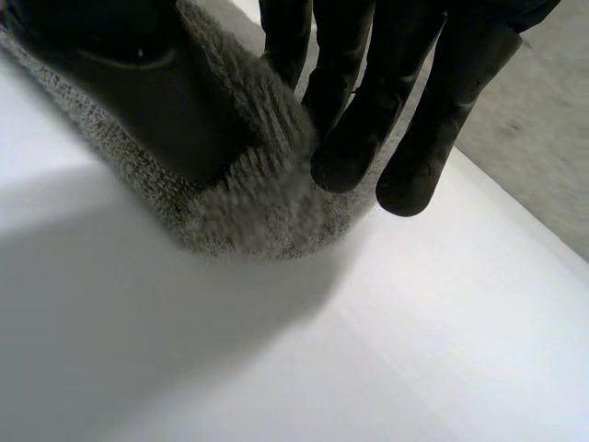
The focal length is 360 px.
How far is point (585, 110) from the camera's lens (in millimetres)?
503

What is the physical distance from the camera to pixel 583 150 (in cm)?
51.6

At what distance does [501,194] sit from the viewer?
526 mm

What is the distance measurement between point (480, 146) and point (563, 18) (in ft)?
0.632

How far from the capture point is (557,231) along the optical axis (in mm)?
557

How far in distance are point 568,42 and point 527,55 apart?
0.046 metres

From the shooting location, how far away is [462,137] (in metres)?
0.591

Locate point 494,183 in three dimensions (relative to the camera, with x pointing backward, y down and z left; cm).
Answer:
(-54.4, -5.2, -30.7)

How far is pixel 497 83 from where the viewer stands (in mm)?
547

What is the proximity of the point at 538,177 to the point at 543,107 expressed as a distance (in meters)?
0.103

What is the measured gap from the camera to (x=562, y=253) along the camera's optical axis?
484 mm

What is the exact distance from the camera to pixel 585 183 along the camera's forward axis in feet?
1.720

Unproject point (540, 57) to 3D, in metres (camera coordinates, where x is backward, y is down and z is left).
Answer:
(-0.513, -0.229, -0.357)

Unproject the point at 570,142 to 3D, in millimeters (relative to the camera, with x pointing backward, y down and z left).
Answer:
(-521, -110, -405)

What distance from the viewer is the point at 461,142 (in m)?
0.593

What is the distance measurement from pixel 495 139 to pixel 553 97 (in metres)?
0.091
